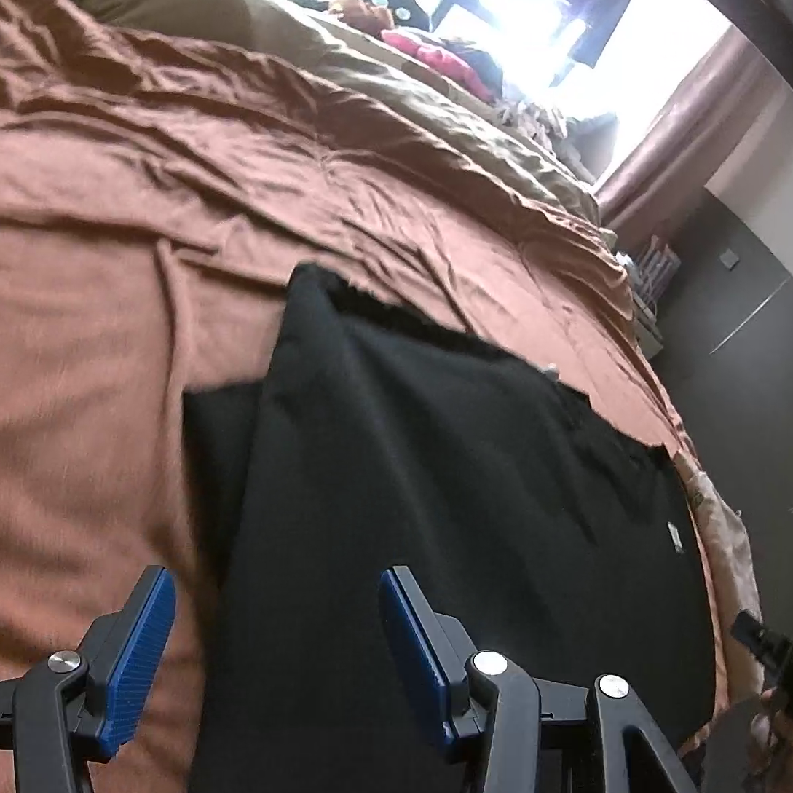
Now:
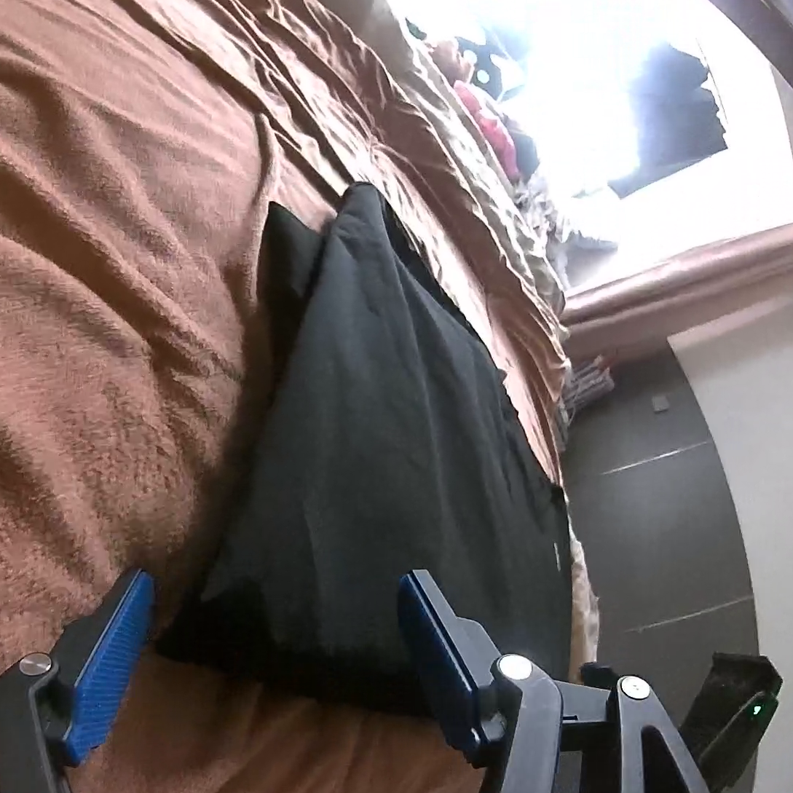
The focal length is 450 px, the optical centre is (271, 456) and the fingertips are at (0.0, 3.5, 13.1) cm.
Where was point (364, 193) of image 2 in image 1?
[299, 295]
